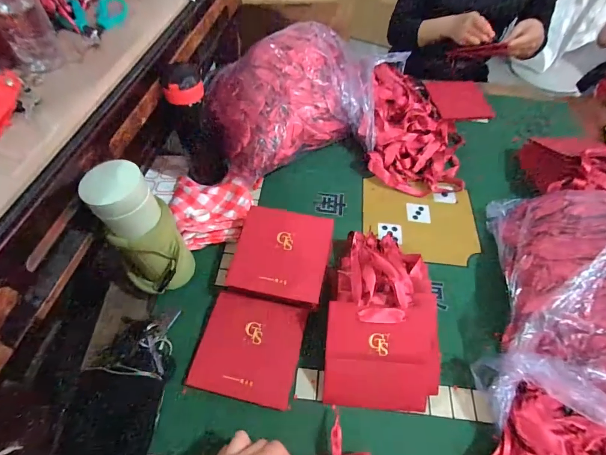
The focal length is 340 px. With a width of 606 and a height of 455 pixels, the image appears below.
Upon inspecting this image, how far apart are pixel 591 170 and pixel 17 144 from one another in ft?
2.80

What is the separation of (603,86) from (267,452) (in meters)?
1.38

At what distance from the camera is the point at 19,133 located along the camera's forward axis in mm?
359

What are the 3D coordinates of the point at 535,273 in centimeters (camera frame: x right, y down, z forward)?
(34.6, 6.8, 51.0)

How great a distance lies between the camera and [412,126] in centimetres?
72.2

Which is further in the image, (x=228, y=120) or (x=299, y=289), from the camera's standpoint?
(x=228, y=120)

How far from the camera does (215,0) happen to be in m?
0.68

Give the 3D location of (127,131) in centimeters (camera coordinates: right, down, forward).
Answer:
(-23.7, -12.9, 46.3)

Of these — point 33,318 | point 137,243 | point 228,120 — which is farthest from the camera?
point 228,120

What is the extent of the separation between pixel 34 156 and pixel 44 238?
8.6 cm

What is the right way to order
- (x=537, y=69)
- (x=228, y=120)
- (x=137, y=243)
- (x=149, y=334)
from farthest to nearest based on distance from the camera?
1. (x=537, y=69)
2. (x=228, y=120)
3. (x=149, y=334)
4. (x=137, y=243)

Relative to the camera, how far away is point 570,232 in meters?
0.51

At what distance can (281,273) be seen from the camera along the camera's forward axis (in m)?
0.52

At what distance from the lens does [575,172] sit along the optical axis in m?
0.62

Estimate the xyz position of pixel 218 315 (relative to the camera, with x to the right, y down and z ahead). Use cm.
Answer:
(-12.4, 12.9, 50.4)

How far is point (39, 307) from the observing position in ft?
1.21

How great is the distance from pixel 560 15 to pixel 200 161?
1.95 metres

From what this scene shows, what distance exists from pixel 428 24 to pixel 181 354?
95.2cm

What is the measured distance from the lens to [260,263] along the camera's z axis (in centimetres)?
52.3

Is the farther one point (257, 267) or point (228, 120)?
point (228, 120)

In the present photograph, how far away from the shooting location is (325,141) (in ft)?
2.42

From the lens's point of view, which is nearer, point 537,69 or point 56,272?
point 56,272

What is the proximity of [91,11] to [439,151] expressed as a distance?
64.8 centimetres
